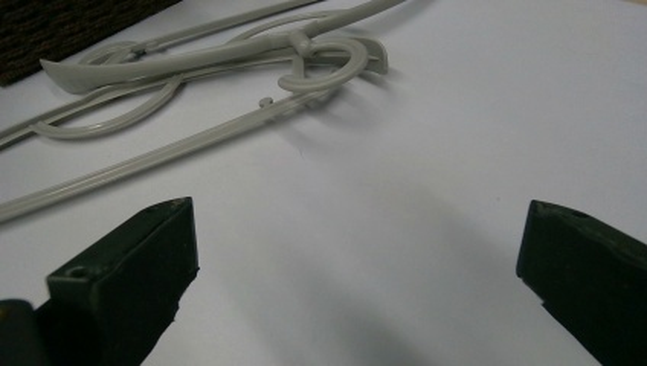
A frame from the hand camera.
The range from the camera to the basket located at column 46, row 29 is 30.2 centimetres.
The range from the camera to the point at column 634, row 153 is 19.0 centimetres.
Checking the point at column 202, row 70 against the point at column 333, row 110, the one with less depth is the point at column 333, row 110.
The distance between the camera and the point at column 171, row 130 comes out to 24.9 centimetres.
